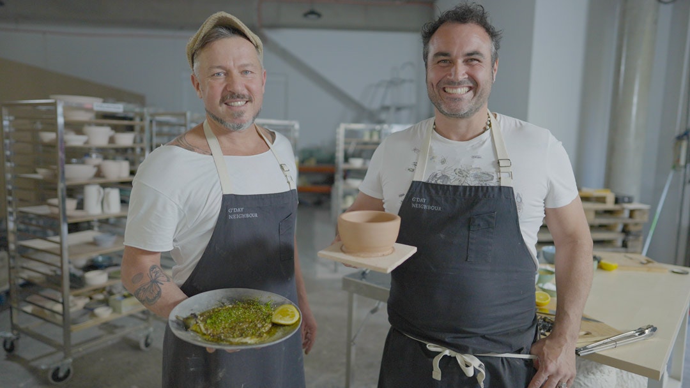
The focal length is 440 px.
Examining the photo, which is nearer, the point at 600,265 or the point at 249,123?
the point at 249,123

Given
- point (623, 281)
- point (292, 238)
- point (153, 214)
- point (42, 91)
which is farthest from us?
point (42, 91)

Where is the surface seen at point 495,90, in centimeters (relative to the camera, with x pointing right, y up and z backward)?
(170, 117, -500)

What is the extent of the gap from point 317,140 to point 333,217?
332cm

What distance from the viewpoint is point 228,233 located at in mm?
1422

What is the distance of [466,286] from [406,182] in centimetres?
39

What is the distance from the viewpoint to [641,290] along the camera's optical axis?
213 cm

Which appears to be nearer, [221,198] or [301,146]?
[221,198]

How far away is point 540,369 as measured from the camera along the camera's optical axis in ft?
4.55

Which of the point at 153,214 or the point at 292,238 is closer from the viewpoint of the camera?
the point at 153,214

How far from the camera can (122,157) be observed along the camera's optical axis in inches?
205

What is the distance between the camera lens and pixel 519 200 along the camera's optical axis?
140cm

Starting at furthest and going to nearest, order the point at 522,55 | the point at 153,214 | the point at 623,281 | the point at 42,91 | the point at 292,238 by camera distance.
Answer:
1. the point at 42,91
2. the point at 522,55
3. the point at 623,281
4. the point at 292,238
5. the point at 153,214

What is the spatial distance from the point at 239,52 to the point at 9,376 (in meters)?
3.02

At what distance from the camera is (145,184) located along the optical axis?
1315 mm

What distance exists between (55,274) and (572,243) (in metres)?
3.50

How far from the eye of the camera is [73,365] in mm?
3168

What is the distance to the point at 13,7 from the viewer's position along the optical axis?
293 inches

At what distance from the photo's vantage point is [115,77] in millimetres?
8500

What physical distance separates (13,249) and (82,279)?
524mm

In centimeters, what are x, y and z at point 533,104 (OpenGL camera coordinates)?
(184, 87, -432)

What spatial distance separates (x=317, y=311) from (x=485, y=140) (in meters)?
3.02

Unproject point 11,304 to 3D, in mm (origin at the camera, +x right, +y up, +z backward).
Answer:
(-2481, -825, -3295)
